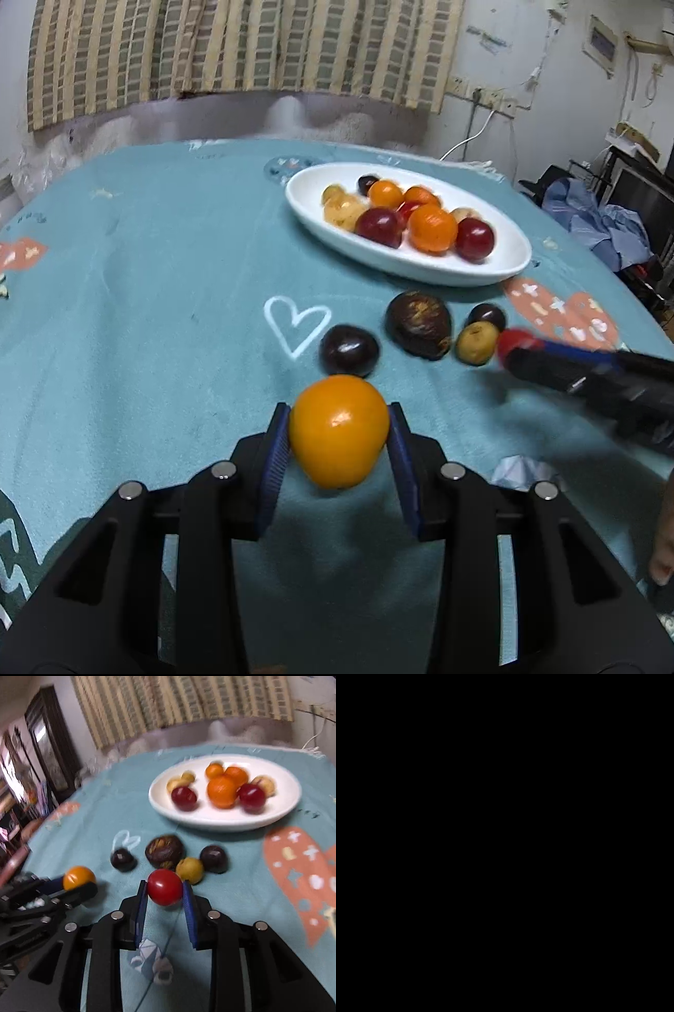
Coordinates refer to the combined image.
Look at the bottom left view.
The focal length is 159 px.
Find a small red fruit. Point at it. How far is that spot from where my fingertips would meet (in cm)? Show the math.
Where the fingertips would meet: pixel (167, 888), depth ~ 12.9 cm
Small red fruit: pixel (165, 887), depth ~ 11.7 cm
Ahead = object depth - fingertip depth = 11.7 - 12.9 = -1.2 cm
Right of the fingertips ~ -0.2 cm
Down from the fingertips ~ -0.4 cm
Total distance = sqrt(ahead**2 + right**2 + down**2) = sqrt((-1.2)**2 + (-0.2)**2 + (-0.4)**2) = 1.3 cm
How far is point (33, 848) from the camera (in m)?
0.311
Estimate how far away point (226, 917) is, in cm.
7.3
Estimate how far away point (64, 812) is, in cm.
39.7
